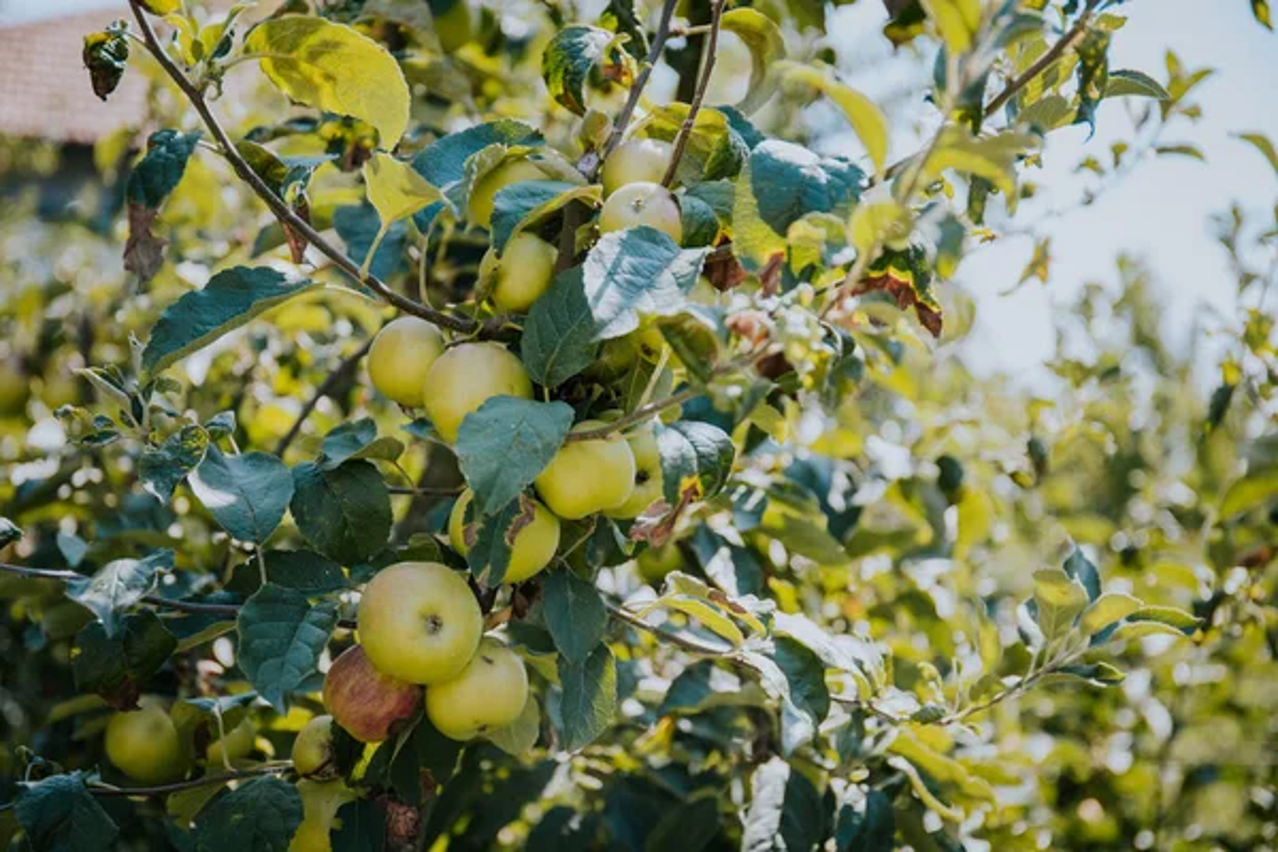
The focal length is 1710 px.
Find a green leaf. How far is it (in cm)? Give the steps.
Pixel: (216, 312)
Edges: (143, 352), (314, 282)
Size in the image = sqrt((314 - 143)**2 + (352 - 282)**2) = 185 px
True size ~ 8.4 cm
Depth = focal length * true size / size in the image = 1710 * 8.4 / 185 = 77.6 cm
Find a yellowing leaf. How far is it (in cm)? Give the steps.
Pixel: (335, 71)
Edges: (254, 28), (407, 113)
Size in the image = sqrt((407 - 254)**2 + (113 - 28)**2) = 175 px
True size ~ 8.1 cm
Depth = focal length * true size / size in the image = 1710 * 8.1 / 175 = 79.1 cm
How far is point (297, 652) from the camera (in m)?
0.766
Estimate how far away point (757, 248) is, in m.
0.734
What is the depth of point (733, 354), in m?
0.706
